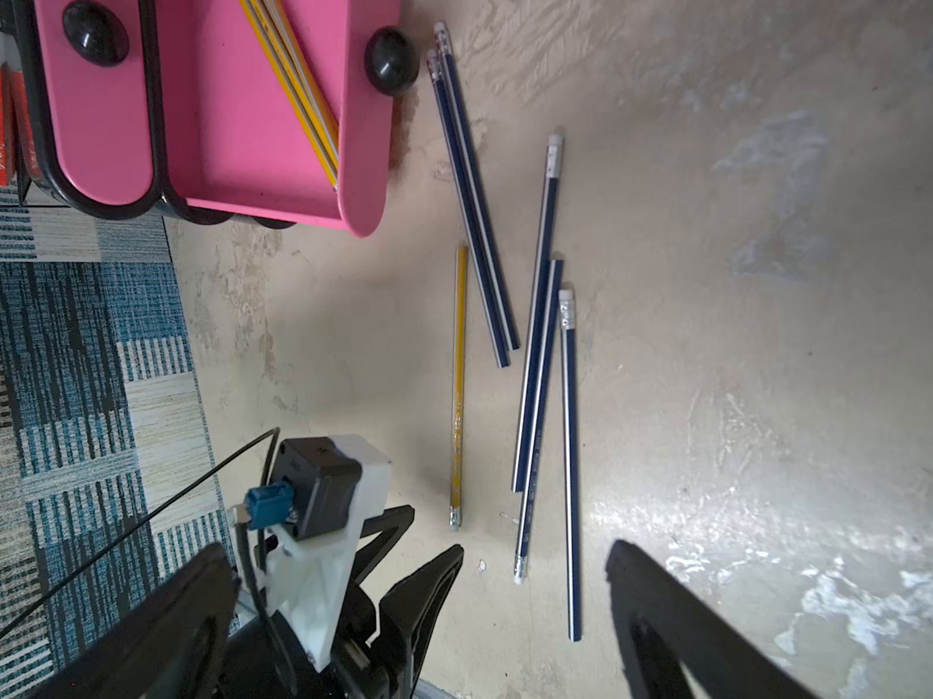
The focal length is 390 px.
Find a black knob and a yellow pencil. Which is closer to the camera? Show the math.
Black knob: at (388, 54), depth ≈ 21.2 cm
Yellow pencil: at (462, 251), depth ≈ 25.5 cm
Comparison: 21.2 < 25.5
Closer: black knob
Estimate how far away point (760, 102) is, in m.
0.149
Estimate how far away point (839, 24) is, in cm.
13.3
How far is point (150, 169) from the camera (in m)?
0.279
